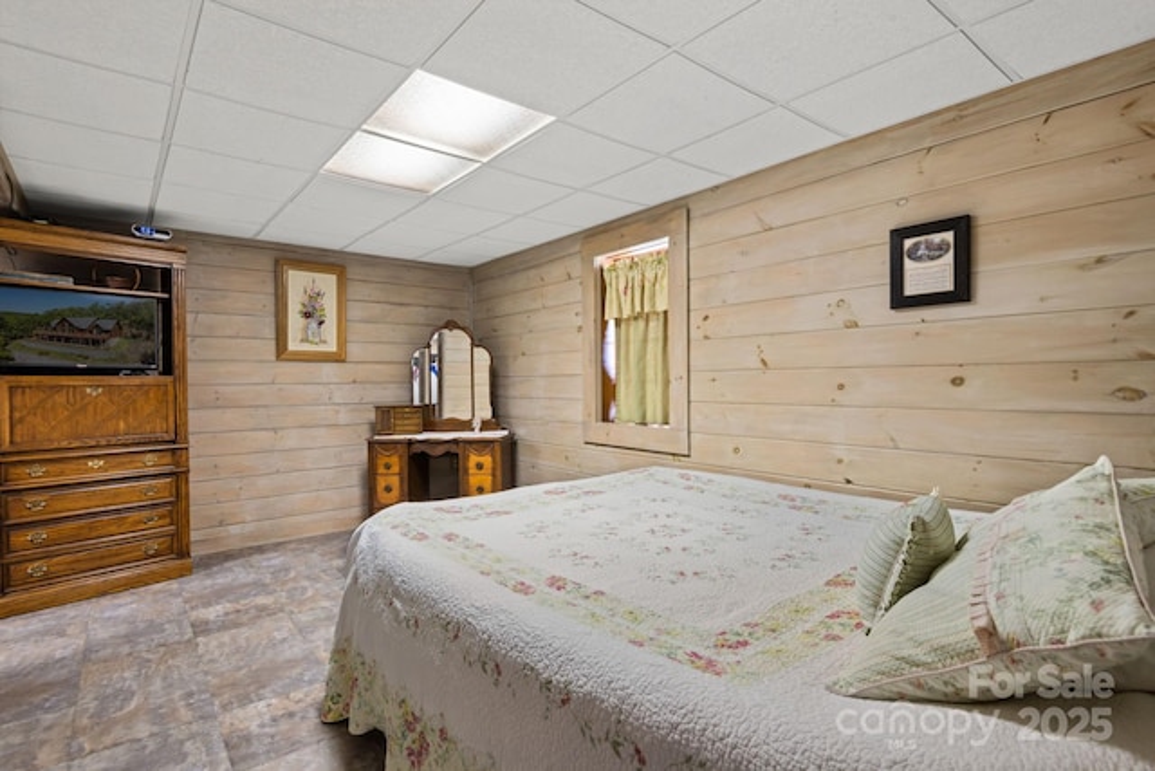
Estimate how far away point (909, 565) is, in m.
1.150
